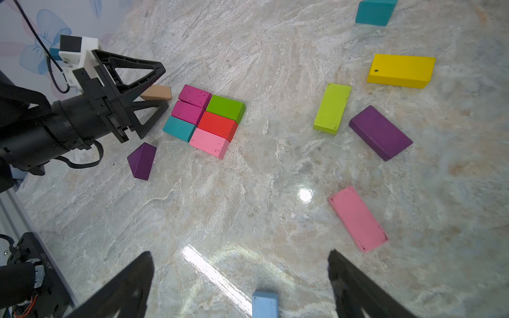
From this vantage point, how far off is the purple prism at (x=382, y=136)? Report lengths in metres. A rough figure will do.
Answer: About 0.21 metres from the camera.
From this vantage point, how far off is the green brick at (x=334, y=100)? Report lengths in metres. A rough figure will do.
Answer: About 0.23 metres from the camera.
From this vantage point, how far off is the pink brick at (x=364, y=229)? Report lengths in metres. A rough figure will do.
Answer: About 0.19 metres from the camera.
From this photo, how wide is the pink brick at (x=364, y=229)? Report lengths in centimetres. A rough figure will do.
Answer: 3 centimetres, roughly.
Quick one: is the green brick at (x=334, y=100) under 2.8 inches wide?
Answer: yes
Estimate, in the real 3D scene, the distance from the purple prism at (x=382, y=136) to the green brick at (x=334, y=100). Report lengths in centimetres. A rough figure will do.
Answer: I get 7 centimetres.
